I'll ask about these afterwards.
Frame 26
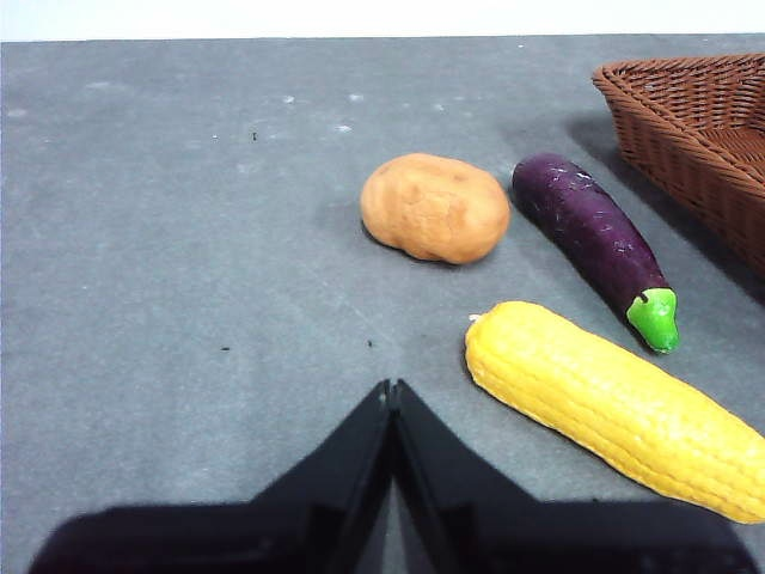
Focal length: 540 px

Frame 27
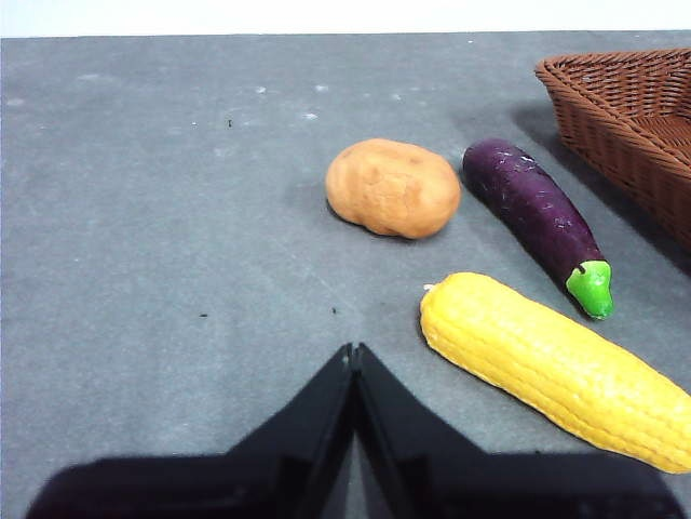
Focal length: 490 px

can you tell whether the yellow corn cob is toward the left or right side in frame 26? right
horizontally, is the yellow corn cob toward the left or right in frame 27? right
